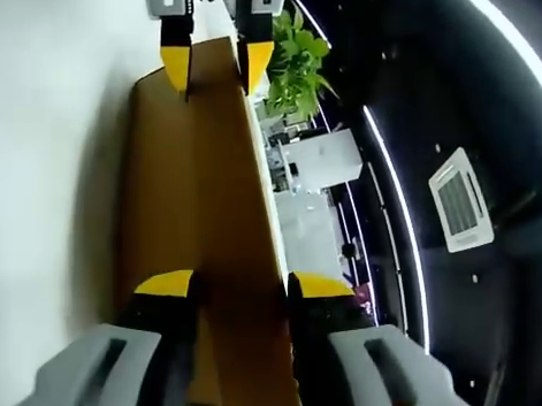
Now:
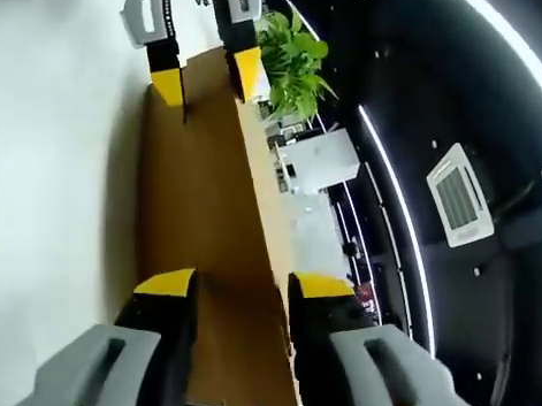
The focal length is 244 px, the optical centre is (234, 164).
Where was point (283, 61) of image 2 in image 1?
[283, 58]
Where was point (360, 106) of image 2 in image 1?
[365, 106]
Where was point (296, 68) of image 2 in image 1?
[296, 66]
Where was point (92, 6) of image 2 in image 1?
[83, 4]
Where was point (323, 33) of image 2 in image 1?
[330, 32]
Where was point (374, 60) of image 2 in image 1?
[381, 61]
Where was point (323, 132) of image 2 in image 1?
[328, 132]
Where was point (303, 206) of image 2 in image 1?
[304, 204]
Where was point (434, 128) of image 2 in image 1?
[438, 131]
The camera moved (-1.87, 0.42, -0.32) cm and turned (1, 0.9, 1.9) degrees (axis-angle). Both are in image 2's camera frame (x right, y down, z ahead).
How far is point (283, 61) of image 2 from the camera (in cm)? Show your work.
Match in image 1: (283, 58)
Lens distortion: too large to triangulate
Depth ≈ 65.6 cm
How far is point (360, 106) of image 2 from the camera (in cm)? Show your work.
Match in image 1: (365, 106)
Lens distortion: too large to triangulate
Depth ≈ 379.6 cm
